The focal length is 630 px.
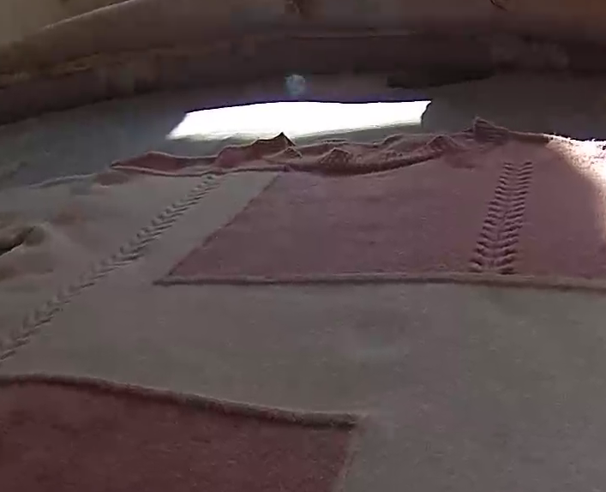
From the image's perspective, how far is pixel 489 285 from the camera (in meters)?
0.284

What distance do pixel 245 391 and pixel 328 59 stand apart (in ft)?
3.014

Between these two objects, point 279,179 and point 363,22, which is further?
point 363,22

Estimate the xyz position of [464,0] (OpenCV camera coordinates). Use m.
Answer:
(0.243, -0.393, 0.931)

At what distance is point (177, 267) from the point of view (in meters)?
0.362

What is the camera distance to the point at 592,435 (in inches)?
7.34

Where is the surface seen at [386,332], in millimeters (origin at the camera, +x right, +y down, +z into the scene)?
(34, 35, 261)

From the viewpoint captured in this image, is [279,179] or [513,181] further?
[279,179]

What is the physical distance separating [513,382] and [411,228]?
0.154 m

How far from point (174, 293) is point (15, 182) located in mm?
475

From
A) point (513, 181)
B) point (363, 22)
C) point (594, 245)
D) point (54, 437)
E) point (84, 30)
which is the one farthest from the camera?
point (84, 30)

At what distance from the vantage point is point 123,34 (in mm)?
1206

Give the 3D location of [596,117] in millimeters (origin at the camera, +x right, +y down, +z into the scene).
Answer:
(295, -143, 604)

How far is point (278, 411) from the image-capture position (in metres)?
0.220

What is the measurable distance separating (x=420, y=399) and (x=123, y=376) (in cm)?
12.3

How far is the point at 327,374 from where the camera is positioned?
24.0cm

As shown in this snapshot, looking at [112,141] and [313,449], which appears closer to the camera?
[313,449]

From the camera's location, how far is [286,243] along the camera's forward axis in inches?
14.42

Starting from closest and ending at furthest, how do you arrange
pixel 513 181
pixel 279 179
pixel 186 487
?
pixel 186 487, pixel 513 181, pixel 279 179

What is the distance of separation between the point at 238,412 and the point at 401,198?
0.722 feet

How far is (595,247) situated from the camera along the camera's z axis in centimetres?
30.7

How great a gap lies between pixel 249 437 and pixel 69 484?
2.58 inches

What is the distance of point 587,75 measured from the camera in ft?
2.870
